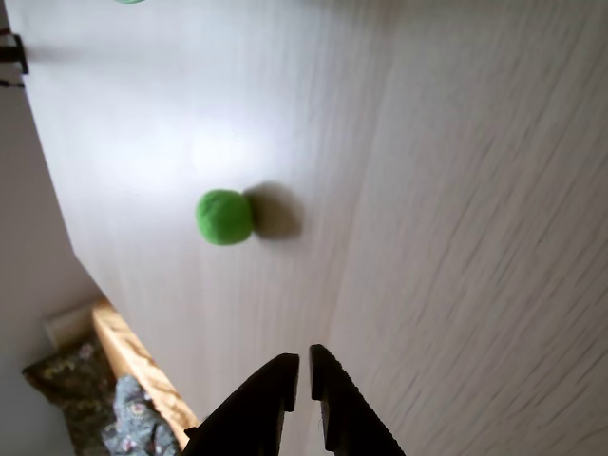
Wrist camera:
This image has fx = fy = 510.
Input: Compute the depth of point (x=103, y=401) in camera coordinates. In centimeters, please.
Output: 209.3 centimeters, roughly.
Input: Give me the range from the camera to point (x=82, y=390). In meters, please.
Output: Depth: 2.051 meters.
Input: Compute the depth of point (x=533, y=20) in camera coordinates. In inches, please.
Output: Depth: 4.8 inches.
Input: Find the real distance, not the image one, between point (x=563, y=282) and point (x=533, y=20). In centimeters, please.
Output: That's roughly 7.4 centimeters.
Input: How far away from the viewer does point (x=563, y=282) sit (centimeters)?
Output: The depth is 14.6 centimeters.
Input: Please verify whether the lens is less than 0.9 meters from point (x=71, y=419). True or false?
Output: False
